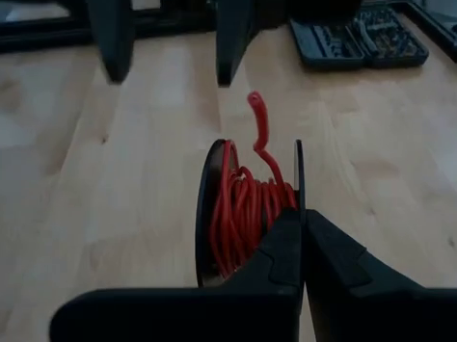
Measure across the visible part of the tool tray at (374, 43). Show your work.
True size ~ 17.5 cm
Opposite edges: (295, 39), (413, 35)
Apparent size = sqrt((413 - 295)**2 + (39 - 35)**2) = 118 px
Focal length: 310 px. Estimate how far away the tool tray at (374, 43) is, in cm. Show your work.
Distance = focal length * true size / apparent size = 310 * 17.5 / 118 = 46.0 cm
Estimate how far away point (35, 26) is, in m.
0.500
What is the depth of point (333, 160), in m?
0.328
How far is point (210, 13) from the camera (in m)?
0.518
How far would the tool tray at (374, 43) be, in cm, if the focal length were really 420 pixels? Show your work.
Distance = focal length * true size / apparent size = 420 * 17.5 / 118 = 62.3 cm
